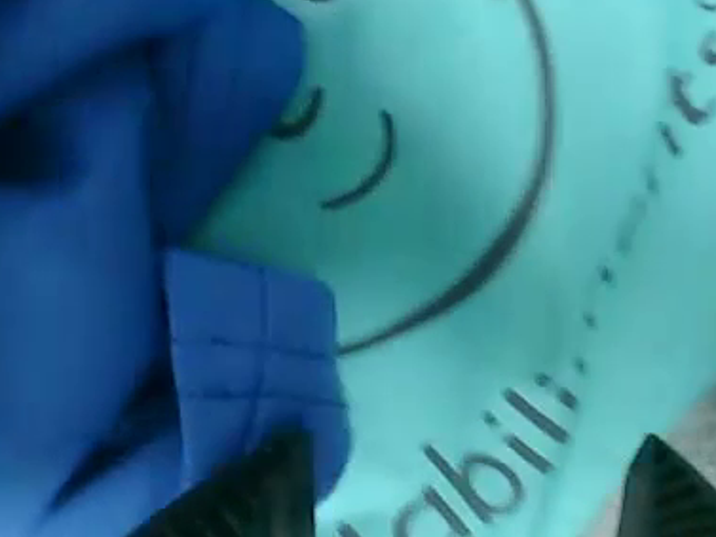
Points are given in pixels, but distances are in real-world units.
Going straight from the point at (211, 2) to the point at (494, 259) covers 2.4 inches.
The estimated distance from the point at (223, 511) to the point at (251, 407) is 1.0 inches.
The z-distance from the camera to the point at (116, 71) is 4.7 inches.
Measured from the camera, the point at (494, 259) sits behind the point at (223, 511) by 1.5 inches.
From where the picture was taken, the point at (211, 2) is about 4.9 inches away.
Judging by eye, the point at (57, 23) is 4.2 inches from the camera.
